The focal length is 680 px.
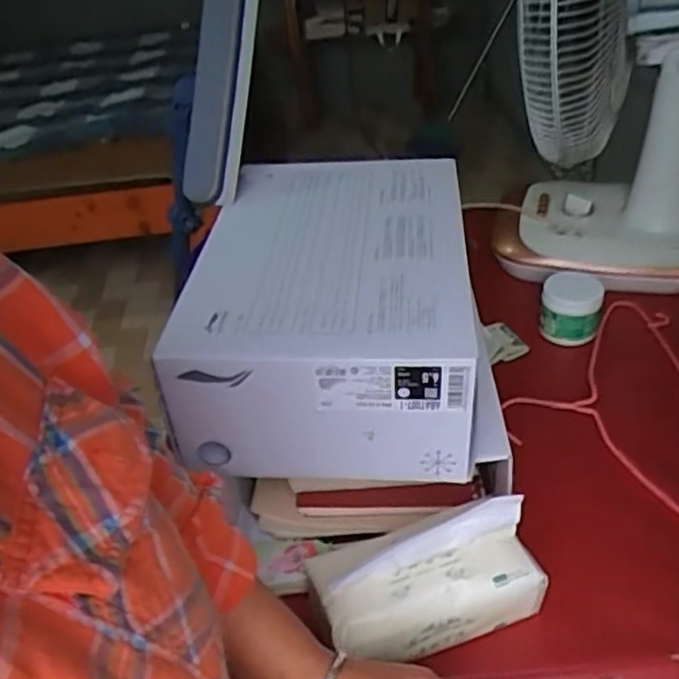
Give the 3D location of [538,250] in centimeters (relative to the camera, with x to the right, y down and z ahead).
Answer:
(27.8, -12.4, 95.3)

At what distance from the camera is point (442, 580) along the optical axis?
20.86 inches

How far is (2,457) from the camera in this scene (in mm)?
228

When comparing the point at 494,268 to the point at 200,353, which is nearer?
the point at 200,353

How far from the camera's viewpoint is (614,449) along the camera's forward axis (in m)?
0.706

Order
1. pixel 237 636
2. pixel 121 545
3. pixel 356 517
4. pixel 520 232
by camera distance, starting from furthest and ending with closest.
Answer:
pixel 520 232, pixel 356 517, pixel 237 636, pixel 121 545

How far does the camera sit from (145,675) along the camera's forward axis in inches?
9.65

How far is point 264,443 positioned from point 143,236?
6.103 feet

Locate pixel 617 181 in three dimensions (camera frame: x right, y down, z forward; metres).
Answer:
(0.445, -0.254, 1.090)

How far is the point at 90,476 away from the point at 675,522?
0.575 meters

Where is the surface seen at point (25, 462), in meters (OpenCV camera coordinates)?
(-0.108, 0.043, 0.235)

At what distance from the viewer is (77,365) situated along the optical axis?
28.8 centimetres

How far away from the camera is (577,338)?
0.858 metres

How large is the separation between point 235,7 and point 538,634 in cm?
68.3

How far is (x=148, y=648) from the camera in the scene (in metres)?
0.252

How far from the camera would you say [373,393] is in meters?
0.482

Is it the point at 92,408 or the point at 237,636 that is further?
the point at 237,636

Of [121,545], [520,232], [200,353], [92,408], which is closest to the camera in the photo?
[121,545]

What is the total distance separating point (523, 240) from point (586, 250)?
8.5 cm

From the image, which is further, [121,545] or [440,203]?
[440,203]

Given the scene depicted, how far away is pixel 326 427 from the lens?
19.92 inches

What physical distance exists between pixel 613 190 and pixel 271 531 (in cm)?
79.0

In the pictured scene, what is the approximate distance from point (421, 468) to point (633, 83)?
646 mm
